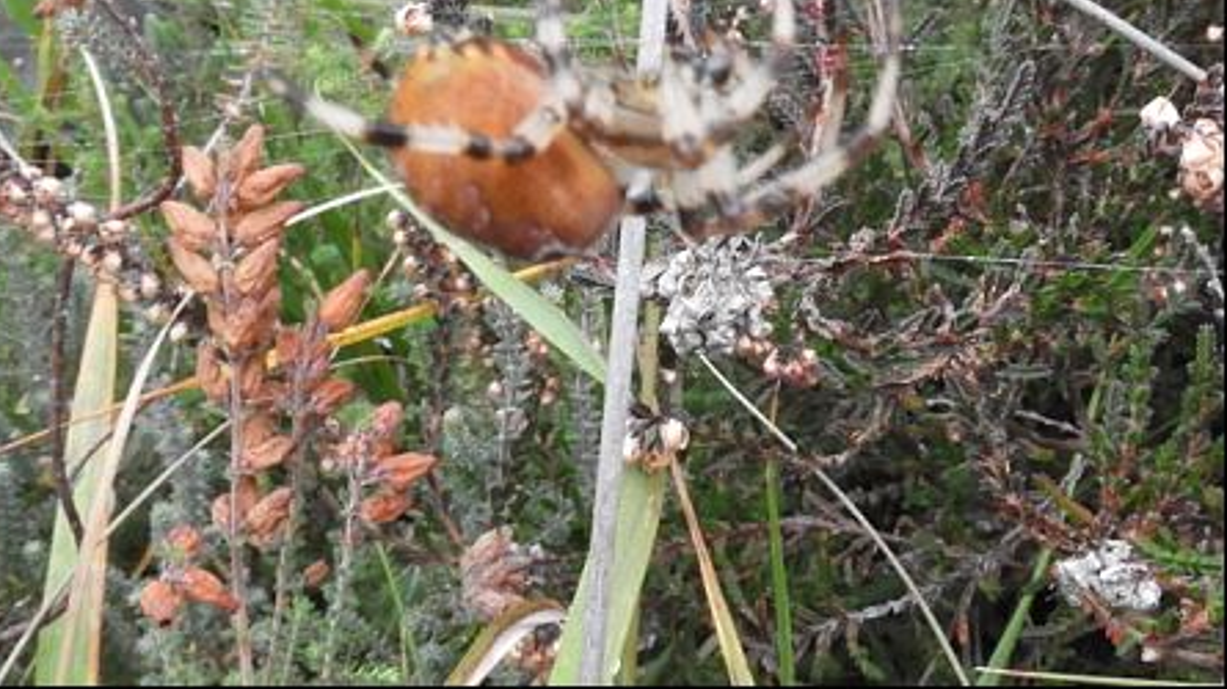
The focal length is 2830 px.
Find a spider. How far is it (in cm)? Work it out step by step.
Location: (588, 144)
Opposite edges: (307, 106), (869, 144)
Size in pixels = sqrt((869 - 307)**2 + (144 - 106)**2) = 563 px
Actual size ~ 3.0 cm
Distance = focal length * actual size / size in pixels = 2830 * 3.0 / 563 = 15.1 cm
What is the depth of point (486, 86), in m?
0.150
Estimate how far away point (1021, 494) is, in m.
0.223
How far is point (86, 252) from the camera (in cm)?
22.2
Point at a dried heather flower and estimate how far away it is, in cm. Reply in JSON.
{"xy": [712, 296], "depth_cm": 19.5}
